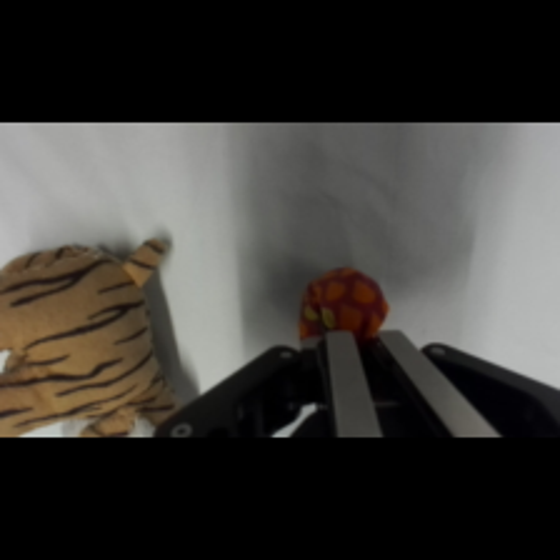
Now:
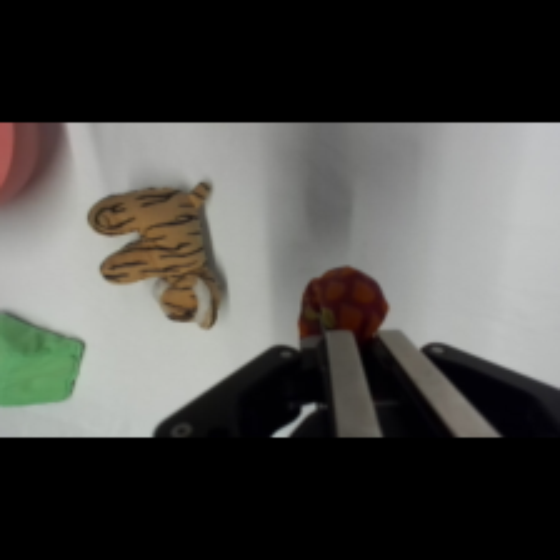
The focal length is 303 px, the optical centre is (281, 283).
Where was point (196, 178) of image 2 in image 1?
[144, 230]
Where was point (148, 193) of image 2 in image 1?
[31, 277]
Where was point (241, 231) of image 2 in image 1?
[222, 314]
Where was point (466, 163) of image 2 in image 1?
out of view
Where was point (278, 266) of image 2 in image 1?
hidden
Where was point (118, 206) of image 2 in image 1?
out of view
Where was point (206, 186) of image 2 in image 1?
[157, 244]
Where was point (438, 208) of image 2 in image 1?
out of view
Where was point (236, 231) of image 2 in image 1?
[213, 314]
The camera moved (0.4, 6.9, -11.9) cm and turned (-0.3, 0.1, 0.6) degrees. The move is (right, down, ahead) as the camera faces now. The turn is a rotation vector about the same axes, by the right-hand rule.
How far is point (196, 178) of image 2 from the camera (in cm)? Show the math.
Same point in image 1: (144, 230)
Lens distortion: small
Without the rotation = (144, 230) rotated by (0.3, -0.1, -0.6) degrees = (143, 230)
Disparity in x = 143 - 196 = -53 px
Pixels from centre = 143 - 281 = -138 px
Depth = (focal length * move right - pixels from centre * move ahead) / disparity = (303 * 0.4 - (-138) * (-11.9)) / (-53) = (121.2 - 1642.2) / (-53) = -1521 / (-53) = 28.7 cm
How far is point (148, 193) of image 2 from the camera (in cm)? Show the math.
Same point in image 1: (31, 277)
Lens distortion: small
Without the rotation = (31, 277) rotated by (0.3, -0.1, -0.6) degrees = (30, 278)
Disparity in x = 30 - 148 = -118 px
Pixels from centre = 30 - 281 = -251 px
Depth = (focal length * move right - pixels from centre * move ahead) / disparity = (303 * 0.4 - (-251) * (-11.9)) / (-118) = (121.2 - 2986.9) / (-118) = -2865.7 / (-118) = 24.3 cm
